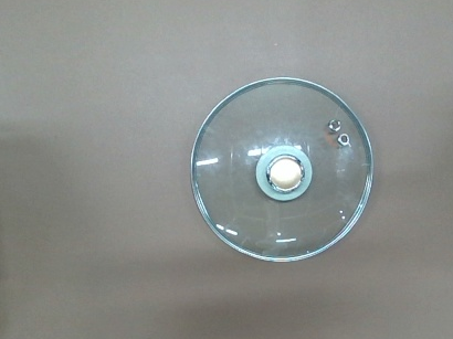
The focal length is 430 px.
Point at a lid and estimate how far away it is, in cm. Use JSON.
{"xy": [283, 156], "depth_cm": 51.5}
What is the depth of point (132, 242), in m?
0.580
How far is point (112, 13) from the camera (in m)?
0.534
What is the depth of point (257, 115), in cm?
55.4
